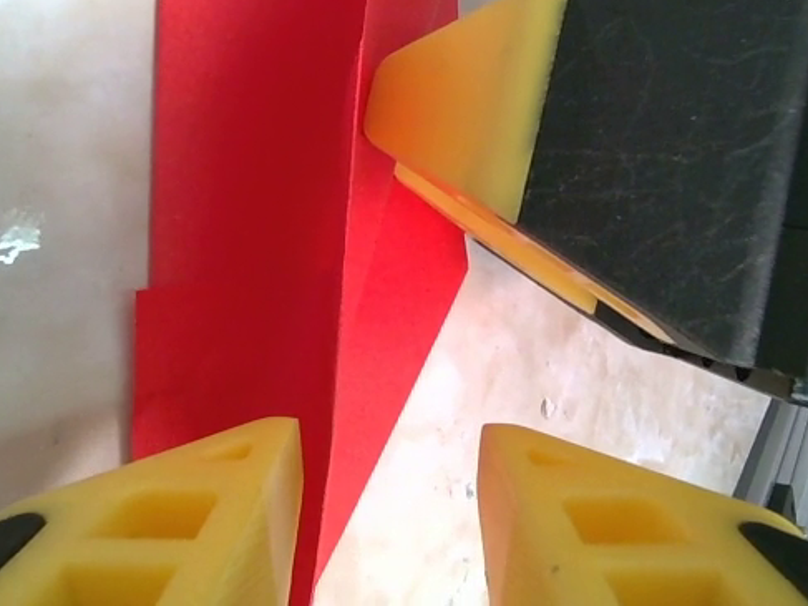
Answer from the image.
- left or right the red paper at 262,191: left
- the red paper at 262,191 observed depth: 13 cm
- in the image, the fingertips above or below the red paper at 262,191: below
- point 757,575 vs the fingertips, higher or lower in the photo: lower
